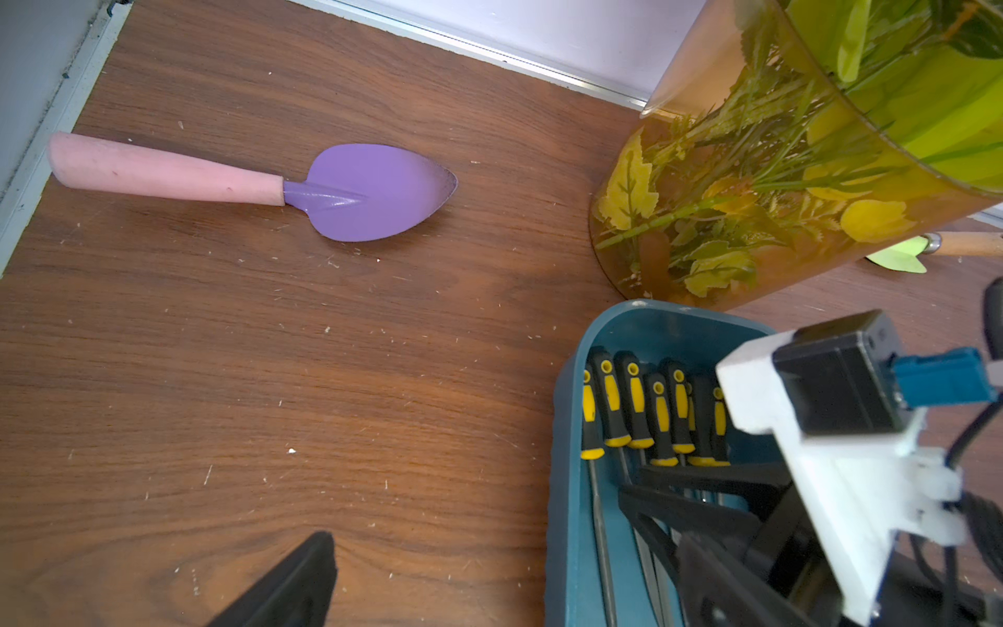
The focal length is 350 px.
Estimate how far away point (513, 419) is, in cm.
24.1
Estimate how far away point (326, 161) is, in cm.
25.5
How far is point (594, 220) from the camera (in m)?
0.291
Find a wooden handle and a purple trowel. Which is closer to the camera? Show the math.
Wooden handle: at (92, 164), depth ≈ 19.2 cm
Purple trowel: at (371, 190), depth ≈ 25.3 cm
Compare the depths: 19.2 < 25.3
Closer: wooden handle
